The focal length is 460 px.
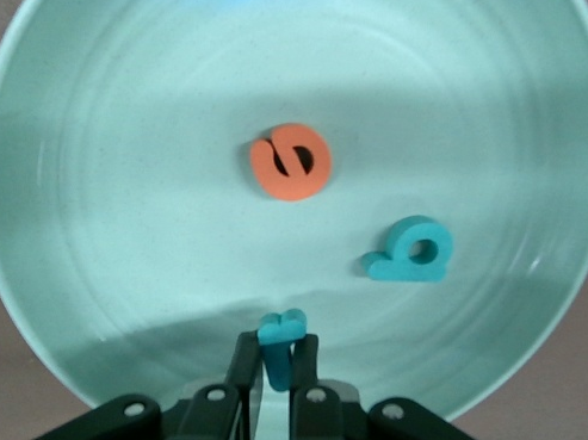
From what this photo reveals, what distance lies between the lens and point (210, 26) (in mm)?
137

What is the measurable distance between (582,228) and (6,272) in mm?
188

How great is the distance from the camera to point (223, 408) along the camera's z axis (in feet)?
0.38

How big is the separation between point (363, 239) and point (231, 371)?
6.6 cm

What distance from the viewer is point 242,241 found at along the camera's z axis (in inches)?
6.50

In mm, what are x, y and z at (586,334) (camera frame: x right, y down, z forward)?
(132, 52, 206)

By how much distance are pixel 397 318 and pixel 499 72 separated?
0.10m

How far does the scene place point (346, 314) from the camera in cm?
18.1

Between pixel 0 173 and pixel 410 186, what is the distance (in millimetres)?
129

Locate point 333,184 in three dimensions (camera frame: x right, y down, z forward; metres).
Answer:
(0.014, -0.013, 0.162)

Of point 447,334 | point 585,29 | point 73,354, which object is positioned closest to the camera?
point 585,29

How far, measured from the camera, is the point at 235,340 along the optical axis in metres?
0.18

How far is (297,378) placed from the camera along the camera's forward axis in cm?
13.2

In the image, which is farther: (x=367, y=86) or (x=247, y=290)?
(x=247, y=290)

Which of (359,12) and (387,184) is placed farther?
(387,184)

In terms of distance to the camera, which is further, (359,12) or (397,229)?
(397,229)

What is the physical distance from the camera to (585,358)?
211mm

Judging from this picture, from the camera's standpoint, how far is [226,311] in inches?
6.84

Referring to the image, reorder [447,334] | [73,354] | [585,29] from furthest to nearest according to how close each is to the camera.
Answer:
[447,334] > [73,354] > [585,29]

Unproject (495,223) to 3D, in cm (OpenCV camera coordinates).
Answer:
(7.6, 0.1, 17.1)

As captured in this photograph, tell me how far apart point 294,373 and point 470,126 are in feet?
0.33

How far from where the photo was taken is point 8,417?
7.33 inches

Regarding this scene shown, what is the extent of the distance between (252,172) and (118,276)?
5.7 centimetres
